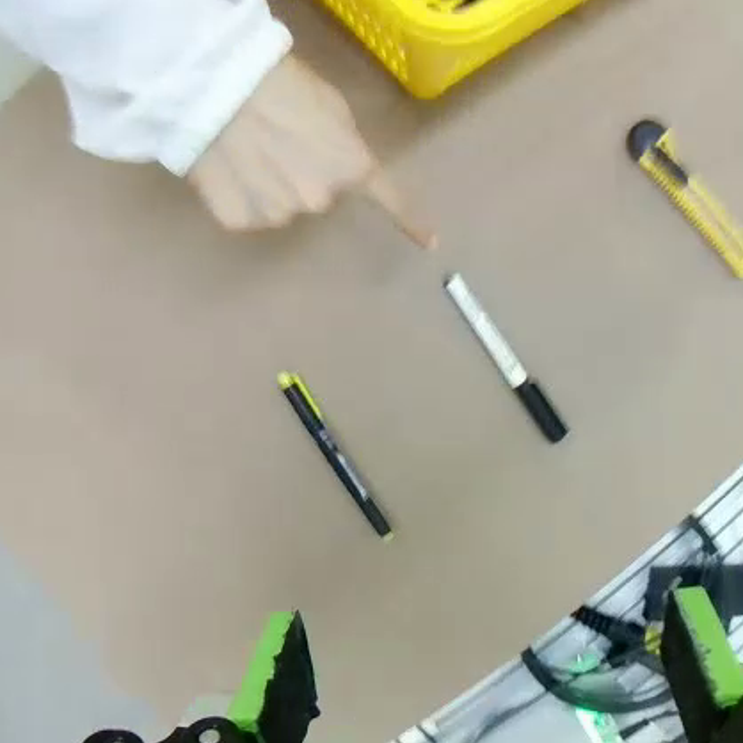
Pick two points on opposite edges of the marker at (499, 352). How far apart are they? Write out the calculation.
Actual size ~ 13.4 cm
Edges: (448, 279), (561, 439)
Apparent size = sqrt((561 - 448)**2 + (439 - 279)**2) = 196 px
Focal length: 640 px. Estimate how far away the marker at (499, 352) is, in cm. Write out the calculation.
Distance from the camera = focal length * actual size / apparent size = 640 * 13.4 / 196 = 43.8 cm
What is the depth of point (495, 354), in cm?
43.4
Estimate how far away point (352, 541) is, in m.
0.446
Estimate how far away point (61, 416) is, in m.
0.412
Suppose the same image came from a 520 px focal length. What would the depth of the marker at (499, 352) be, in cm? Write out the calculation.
Distance from the camera = focal length * actual size / apparent size = 520 * 13.4 / 196 = 35.6 cm
